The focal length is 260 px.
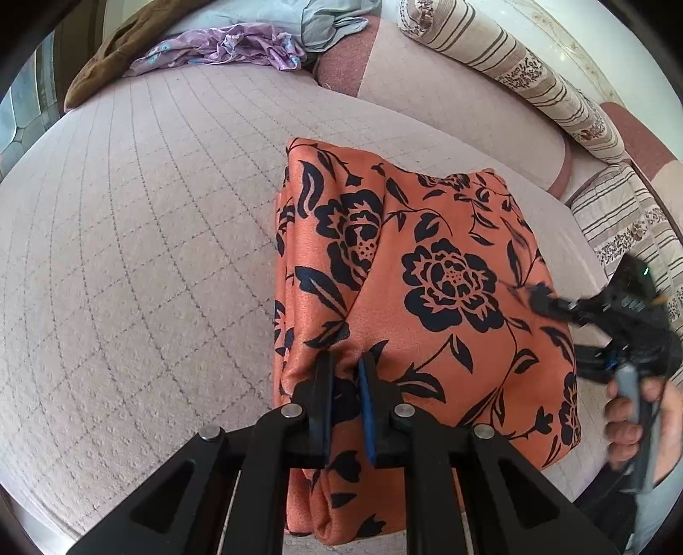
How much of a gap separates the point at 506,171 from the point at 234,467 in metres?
0.758

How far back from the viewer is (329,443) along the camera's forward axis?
0.225ft

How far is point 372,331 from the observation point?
0.130 m

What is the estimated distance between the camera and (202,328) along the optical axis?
0.479 ft

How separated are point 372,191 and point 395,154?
0.762ft

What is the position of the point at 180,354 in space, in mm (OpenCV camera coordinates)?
(-97, 39, 133)

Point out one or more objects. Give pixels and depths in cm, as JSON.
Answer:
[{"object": "sofa", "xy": [149, 265], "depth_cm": 15.4}, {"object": "orange cloth", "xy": [427, 273], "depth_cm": 16.2}]

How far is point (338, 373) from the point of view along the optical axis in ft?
0.375

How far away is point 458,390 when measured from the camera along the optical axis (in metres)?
0.129

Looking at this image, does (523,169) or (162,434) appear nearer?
(162,434)

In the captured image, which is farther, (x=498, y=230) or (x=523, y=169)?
(x=523, y=169)

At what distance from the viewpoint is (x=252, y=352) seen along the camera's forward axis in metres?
0.150

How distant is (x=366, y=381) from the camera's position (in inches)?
3.81

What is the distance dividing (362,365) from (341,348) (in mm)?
16

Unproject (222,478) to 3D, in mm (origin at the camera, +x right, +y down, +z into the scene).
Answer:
(-33, 52, 53)

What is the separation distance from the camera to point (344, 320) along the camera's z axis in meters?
0.128

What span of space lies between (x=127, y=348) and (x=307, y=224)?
0.140m

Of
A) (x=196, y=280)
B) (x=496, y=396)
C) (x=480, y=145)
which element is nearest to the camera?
(x=496, y=396)
